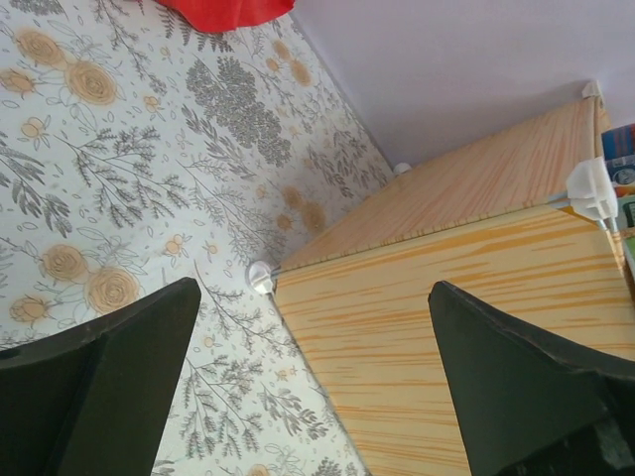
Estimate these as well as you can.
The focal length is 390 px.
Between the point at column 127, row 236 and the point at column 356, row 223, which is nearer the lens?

The point at column 127, row 236, by the look of it.

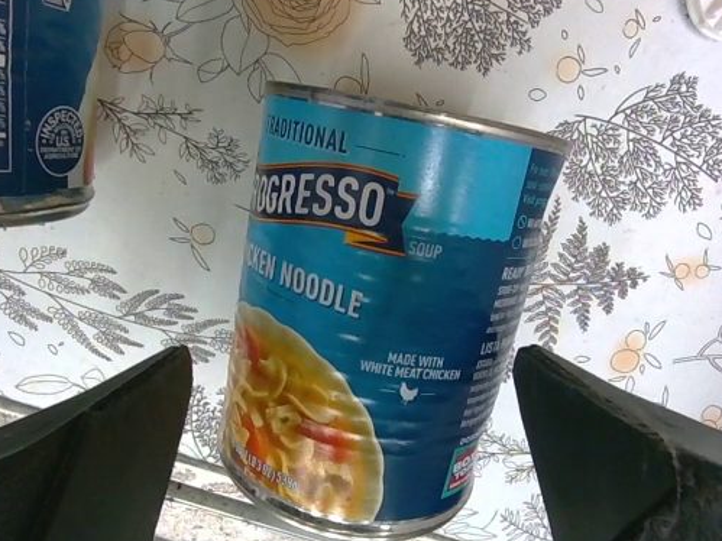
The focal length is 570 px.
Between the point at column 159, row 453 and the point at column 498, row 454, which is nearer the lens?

The point at column 159, row 453, by the look of it.

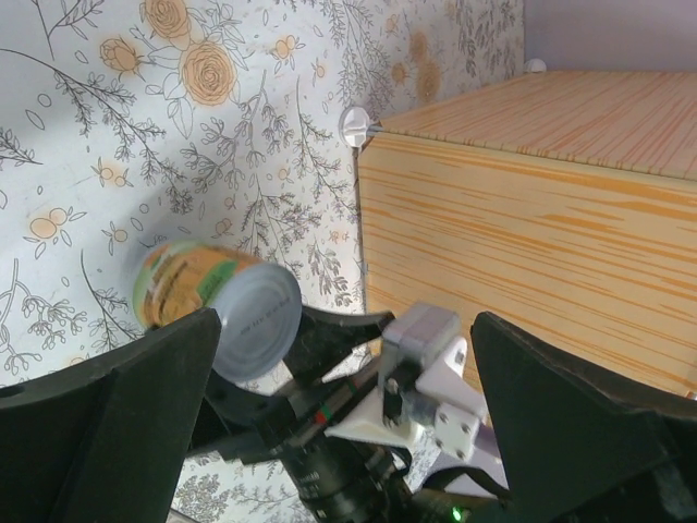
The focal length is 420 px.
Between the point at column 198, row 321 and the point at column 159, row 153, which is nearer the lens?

The point at column 198, row 321, by the look of it.

